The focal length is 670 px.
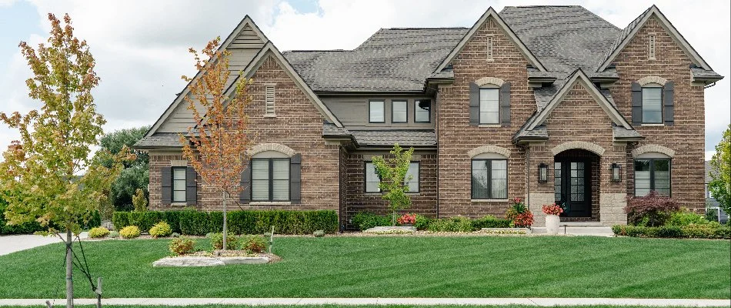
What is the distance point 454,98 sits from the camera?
1028 inches

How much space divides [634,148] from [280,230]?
14097 millimetres

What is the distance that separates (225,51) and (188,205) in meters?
10.1

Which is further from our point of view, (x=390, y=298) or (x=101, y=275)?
(x=101, y=275)

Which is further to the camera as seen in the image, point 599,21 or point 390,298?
point 599,21

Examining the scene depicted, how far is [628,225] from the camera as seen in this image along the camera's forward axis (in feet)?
73.1

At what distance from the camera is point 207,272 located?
15.5 m

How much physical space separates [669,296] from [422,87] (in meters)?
17.1

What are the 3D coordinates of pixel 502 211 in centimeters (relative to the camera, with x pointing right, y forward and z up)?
(528, 2581, -220)

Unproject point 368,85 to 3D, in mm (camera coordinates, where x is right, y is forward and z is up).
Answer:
(149, 28844, 2957)

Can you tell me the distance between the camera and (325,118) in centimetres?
2475

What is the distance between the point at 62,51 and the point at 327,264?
8.31 metres

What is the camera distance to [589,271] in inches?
598

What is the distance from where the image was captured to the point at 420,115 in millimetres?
28906

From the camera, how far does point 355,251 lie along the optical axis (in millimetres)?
18688

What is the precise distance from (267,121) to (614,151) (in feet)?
41.9

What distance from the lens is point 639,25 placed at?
1036 inches

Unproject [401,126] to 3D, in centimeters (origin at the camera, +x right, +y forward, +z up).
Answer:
(154, 2888, 117)

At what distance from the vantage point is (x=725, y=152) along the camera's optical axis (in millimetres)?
14633

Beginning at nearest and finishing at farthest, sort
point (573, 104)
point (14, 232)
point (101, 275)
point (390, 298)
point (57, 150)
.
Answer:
point (57, 150)
point (390, 298)
point (101, 275)
point (573, 104)
point (14, 232)

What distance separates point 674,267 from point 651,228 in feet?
21.3

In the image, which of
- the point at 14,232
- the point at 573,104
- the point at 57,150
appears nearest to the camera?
the point at 57,150

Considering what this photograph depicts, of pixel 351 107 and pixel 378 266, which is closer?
pixel 378 266
